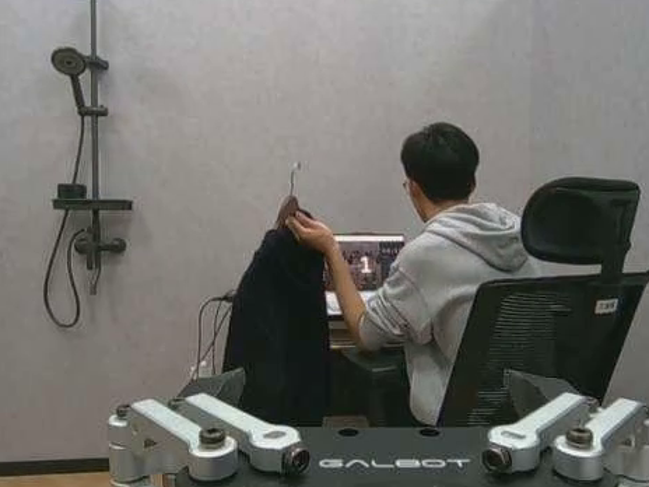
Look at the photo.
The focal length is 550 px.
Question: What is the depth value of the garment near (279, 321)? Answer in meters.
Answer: 1.25 metres.

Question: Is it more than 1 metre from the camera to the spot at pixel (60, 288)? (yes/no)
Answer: Yes.

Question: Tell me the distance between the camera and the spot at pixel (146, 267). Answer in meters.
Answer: 2.23 metres.

